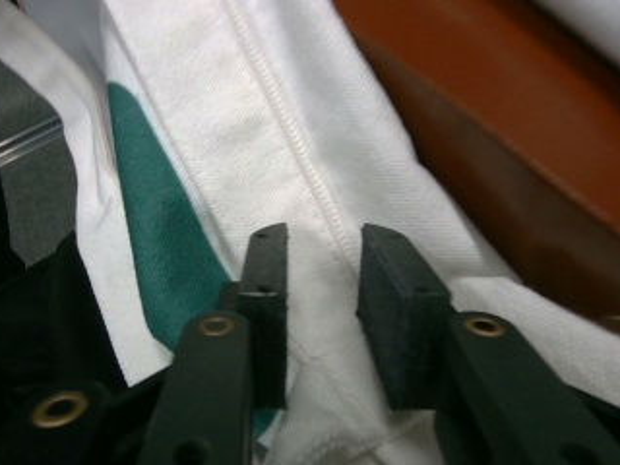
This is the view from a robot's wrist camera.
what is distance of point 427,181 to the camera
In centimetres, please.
10
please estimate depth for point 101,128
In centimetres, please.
17
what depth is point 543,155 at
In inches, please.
4
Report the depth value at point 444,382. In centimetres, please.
8
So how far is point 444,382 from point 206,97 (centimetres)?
11
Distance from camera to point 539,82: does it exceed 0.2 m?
No
